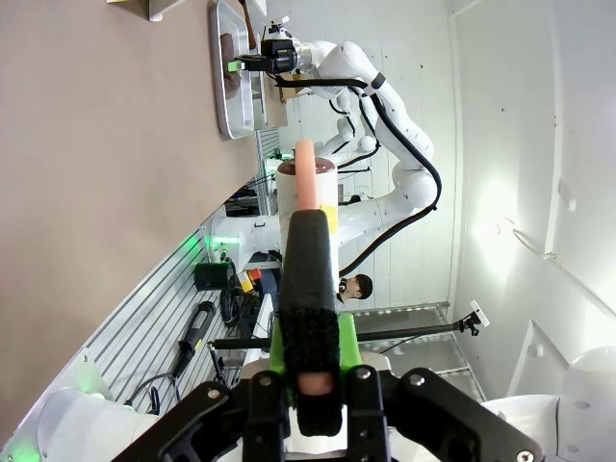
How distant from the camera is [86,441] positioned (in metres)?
0.29

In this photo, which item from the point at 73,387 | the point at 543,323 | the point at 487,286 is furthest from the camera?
the point at 487,286

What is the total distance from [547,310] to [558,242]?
55.4cm

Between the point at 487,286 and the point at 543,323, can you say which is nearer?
the point at 543,323

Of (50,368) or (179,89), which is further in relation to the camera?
(179,89)

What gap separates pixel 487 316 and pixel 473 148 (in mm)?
1885

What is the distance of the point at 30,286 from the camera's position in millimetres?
213

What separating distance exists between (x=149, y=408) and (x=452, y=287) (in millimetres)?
4472

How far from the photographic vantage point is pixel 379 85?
0.75 meters

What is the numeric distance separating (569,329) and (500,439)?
2661 mm

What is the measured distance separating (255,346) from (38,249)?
0.57m

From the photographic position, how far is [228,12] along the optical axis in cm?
76.0

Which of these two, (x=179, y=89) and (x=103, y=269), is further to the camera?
(x=179, y=89)

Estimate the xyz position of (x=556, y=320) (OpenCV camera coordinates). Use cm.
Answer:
(183.0, 53.9, 215.0)

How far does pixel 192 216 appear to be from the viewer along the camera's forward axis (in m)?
0.59

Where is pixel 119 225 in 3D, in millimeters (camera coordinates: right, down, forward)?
(-224, -26, 358)

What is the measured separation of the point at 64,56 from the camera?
9.24 inches

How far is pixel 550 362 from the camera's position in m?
2.21

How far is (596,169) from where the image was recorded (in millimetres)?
1668

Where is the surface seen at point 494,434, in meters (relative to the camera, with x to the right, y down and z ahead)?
(0.046, 0.048, 0.073)

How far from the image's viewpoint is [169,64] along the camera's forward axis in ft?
1.57

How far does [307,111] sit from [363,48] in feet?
3.39

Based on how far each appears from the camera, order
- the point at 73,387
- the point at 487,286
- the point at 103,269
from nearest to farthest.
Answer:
1. the point at 103,269
2. the point at 73,387
3. the point at 487,286
